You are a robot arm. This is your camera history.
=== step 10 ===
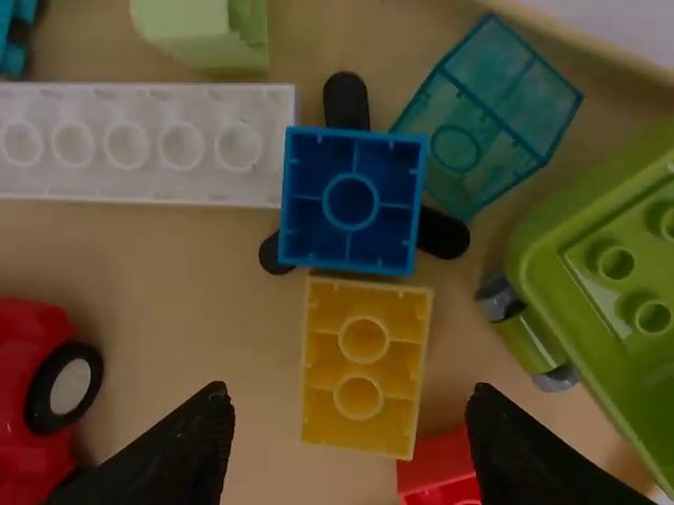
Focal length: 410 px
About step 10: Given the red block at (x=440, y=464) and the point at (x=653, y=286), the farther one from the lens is the red block at (x=440, y=464).
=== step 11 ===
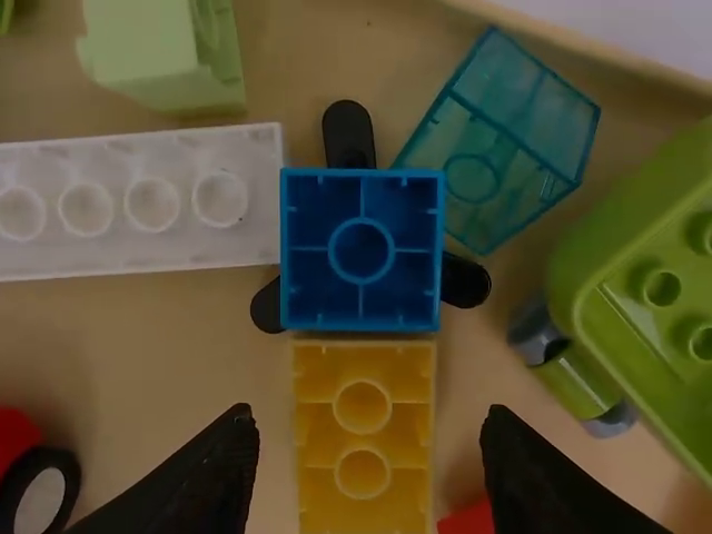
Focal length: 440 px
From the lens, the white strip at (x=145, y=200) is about 10.0 cm away.
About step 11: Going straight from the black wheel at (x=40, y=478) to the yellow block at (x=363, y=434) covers 8.8 cm.
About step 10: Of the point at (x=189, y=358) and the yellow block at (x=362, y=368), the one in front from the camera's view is the yellow block at (x=362, y=368).
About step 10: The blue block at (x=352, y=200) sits 9.9 cm from the camera.
